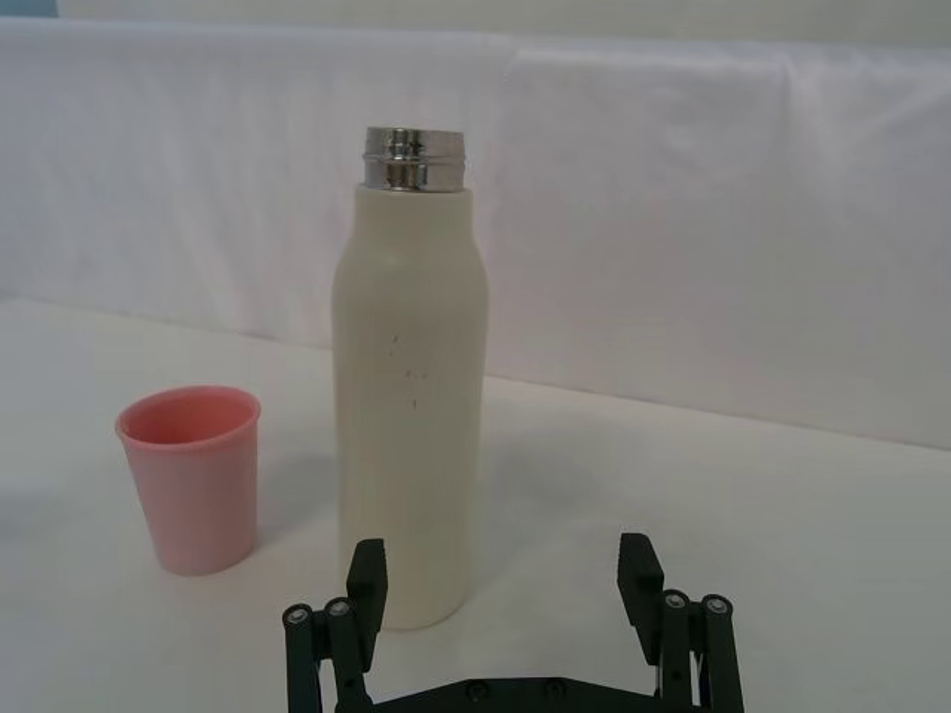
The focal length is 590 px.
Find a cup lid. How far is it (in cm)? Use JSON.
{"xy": [190, 477], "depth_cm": 27.7}
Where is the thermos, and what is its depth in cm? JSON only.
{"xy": [410, 431], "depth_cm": 24.1}
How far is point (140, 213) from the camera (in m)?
0.604
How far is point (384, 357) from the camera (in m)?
0.229
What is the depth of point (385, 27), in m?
0.489
